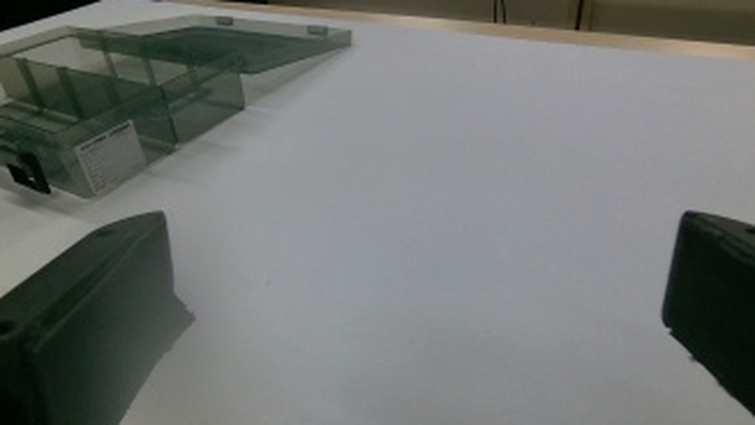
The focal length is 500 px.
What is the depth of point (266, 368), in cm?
17.1
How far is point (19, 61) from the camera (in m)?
0.348
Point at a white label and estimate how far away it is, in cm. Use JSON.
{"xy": [111, 153], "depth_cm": 26.5}
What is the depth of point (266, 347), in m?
0.179
